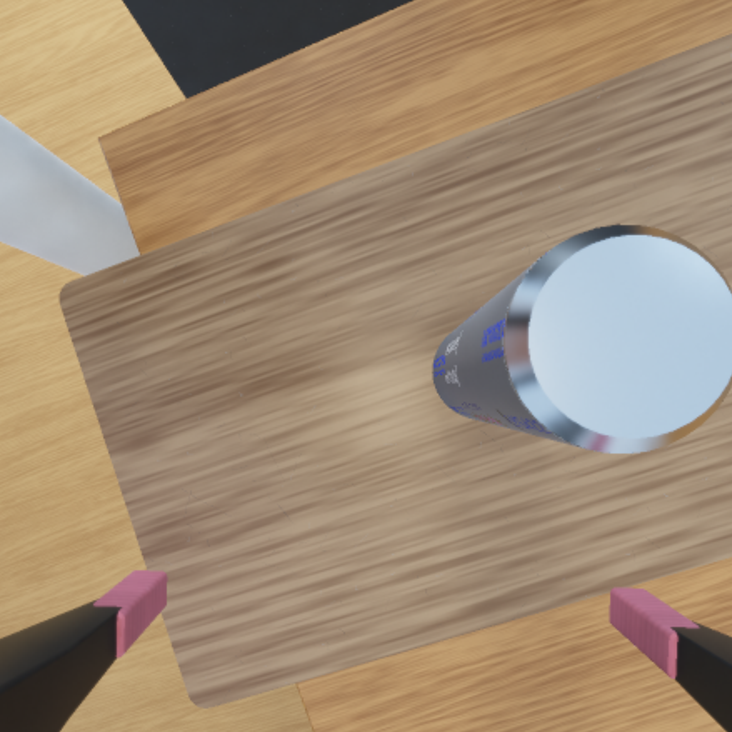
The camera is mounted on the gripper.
Depth check: which is nearer the camera, the point at [396, 270] or the can at pixel [599, 344]?
a. the point at [396, 270]
b. the can at pixel [599, 344]
b
Check whether the point at [401, 254] lies at a greater depth than the point at [49, 482].
a. No
b. Yes
a
What distance separates the point at [325, 347] from the can at pixel [599, 344]?
a. 15.6 centimetres
b. 25.2 centimetres
a
Estimate the camera's range to the point at [596, 569].
a. 21.5 centimetres
b. 59.7 centimetres
c. 12.9 centimetres
d. 35.9 centimetres
a
How far off is the point at [325, 347] from whoever took this picture?
a. 15.0 centimetres
b. 22.9 centimetres
b
Give the depth of the point at [314, 616] relative to the camera.
a. 13.5 centimetres
b. 21.8 centimetres
b
